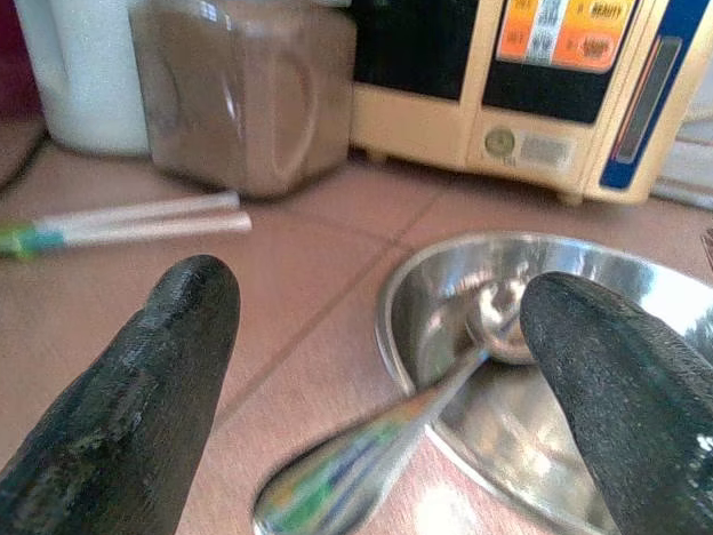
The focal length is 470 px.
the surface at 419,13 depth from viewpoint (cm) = 30
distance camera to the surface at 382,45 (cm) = 32
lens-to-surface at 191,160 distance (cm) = 30
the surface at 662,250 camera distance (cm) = 30
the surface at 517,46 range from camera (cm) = 28
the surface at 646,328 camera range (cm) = 7
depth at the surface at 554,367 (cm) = 9
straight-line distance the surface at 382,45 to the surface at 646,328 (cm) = 30
